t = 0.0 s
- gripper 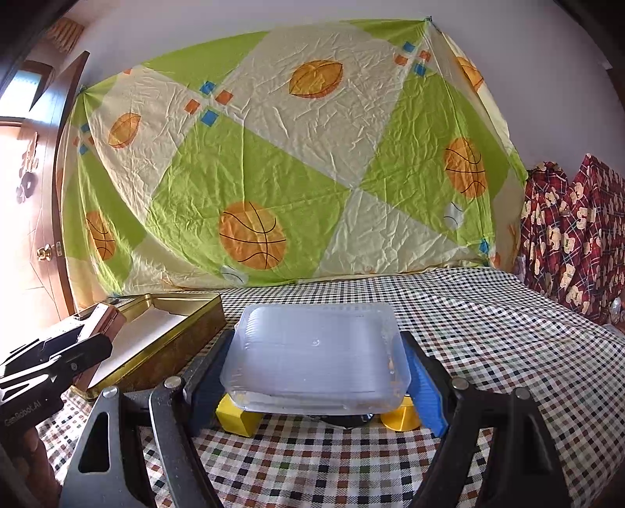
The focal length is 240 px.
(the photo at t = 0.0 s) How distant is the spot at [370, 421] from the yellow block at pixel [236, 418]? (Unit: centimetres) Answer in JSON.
{"estimate_cm": 10.5}
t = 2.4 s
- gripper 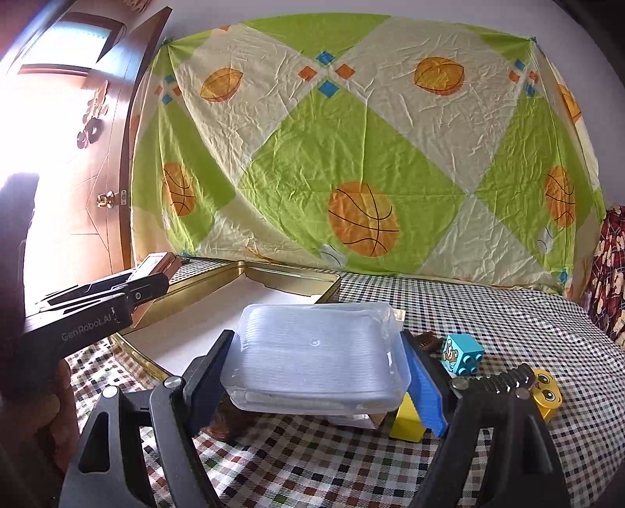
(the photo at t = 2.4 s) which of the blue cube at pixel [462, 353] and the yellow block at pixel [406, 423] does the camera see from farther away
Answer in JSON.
{"estimate": "blue cube"}
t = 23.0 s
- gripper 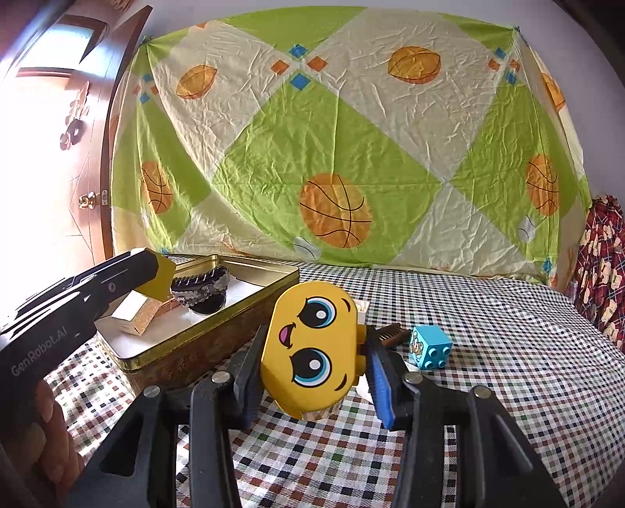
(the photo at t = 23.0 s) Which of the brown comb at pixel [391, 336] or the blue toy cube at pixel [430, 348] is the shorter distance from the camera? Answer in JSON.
{"estimate": "blue toy cube"}
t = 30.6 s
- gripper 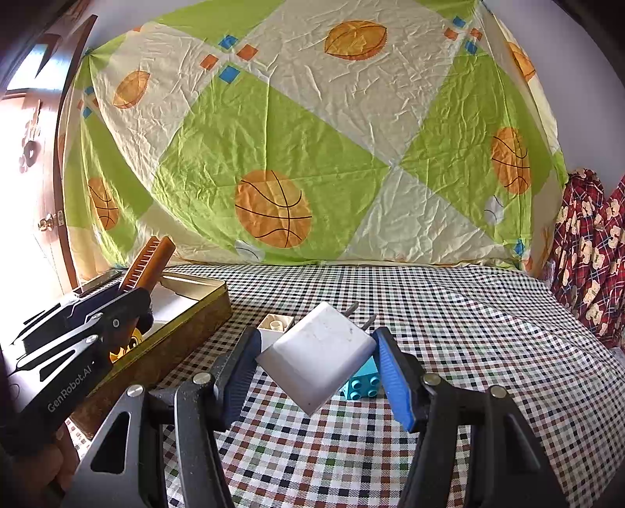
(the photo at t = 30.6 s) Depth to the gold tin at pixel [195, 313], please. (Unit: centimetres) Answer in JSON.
{"estimate_cm": 26.1}
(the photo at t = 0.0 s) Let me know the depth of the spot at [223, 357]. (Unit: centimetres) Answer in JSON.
{"estimate_cm": 9.4}
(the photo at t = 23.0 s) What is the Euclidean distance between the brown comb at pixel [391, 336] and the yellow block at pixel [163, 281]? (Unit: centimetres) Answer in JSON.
{"estimate_cm": 23.1}
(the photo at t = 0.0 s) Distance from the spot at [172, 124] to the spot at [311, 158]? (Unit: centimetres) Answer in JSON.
{"estimate_cm": 38.7}
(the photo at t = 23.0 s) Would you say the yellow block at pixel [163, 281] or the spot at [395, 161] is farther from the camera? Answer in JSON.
{"estimate": "spot at [395, 161]"}
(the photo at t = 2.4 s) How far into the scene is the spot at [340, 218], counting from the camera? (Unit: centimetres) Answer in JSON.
{"estimate_cm": 50.8}
